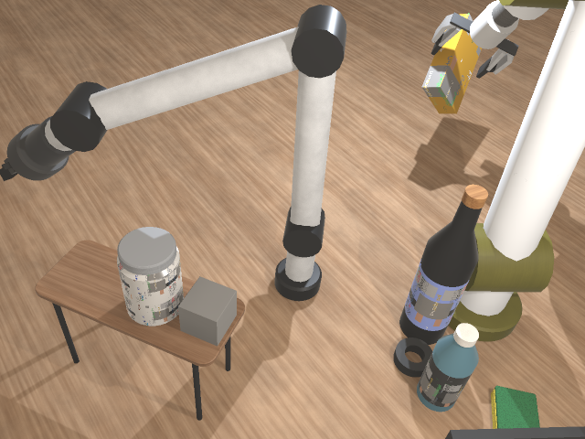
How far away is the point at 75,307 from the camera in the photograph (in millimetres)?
704

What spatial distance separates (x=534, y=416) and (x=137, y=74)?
3.911ft

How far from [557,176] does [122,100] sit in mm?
566

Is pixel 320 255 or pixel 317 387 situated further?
pixel 320 255

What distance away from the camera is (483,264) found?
2.699 ft

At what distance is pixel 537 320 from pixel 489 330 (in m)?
0.125

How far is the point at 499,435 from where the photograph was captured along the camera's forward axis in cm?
67.7

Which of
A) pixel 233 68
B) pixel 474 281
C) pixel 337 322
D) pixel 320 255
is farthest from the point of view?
pixel 320 255

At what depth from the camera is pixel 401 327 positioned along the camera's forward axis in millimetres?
924

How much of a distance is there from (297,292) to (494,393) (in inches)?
13.44

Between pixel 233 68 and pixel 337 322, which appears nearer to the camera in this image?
pixel 233 68

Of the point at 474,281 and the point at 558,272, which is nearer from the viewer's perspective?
the point at 474,281

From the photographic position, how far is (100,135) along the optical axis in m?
0.679

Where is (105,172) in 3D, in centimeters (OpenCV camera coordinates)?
(-39.0, -9.8, 115.4)

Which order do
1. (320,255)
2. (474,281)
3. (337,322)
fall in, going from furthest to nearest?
1. (320,255)
2. (337,322)
3. (474,281)

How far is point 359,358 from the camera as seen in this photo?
87.9 centimetres

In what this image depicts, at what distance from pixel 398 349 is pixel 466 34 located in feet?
2.060

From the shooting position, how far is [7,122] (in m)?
1.252

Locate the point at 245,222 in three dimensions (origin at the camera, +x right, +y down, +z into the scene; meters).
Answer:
(-0.092, 0.006, 1.079)

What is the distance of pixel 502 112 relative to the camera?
1.450 m

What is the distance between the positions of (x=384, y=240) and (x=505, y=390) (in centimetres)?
35.3

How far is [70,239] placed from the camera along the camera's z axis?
101.3 centimetres

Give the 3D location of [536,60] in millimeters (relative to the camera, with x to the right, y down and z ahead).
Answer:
(740, -482, 1679)
